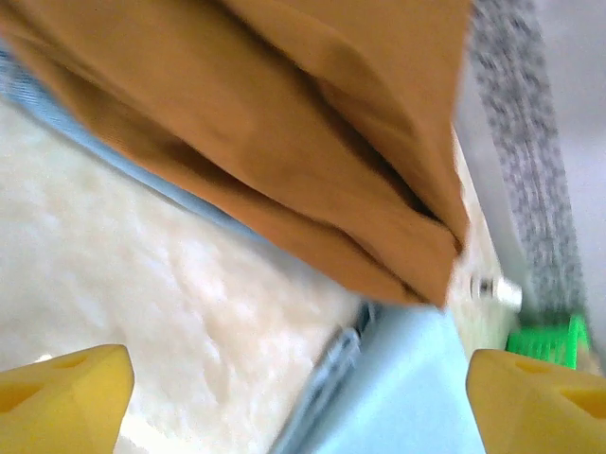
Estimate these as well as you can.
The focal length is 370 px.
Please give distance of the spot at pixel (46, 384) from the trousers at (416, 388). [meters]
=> 0.286 m
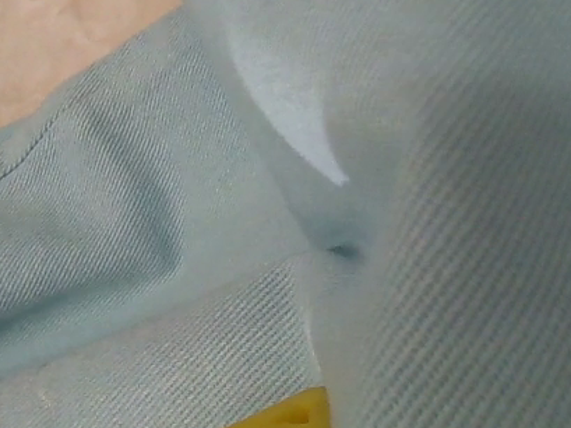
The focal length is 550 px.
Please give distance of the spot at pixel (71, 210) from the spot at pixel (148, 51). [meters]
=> 0.063 m
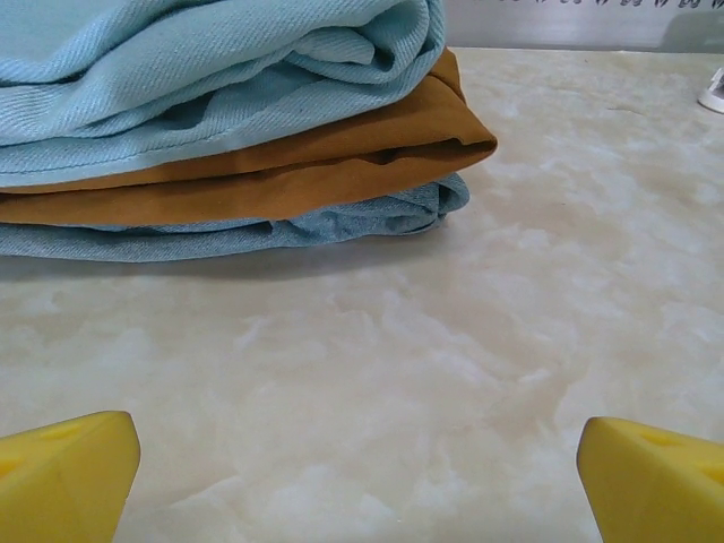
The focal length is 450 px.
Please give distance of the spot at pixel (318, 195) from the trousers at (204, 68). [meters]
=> 0.057 m
